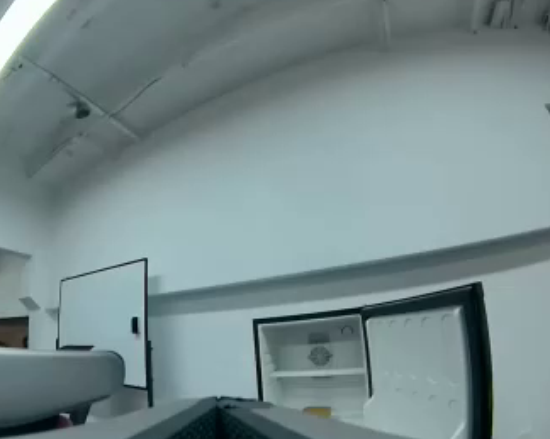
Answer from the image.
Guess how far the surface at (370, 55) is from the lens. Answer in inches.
70.8 in

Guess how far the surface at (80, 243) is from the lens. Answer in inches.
91.4 in

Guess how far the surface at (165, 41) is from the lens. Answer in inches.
66.5 in

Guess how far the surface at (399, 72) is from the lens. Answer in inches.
65.8 in

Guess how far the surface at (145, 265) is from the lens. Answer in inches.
64.5 in

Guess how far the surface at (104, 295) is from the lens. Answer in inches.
66.5 in

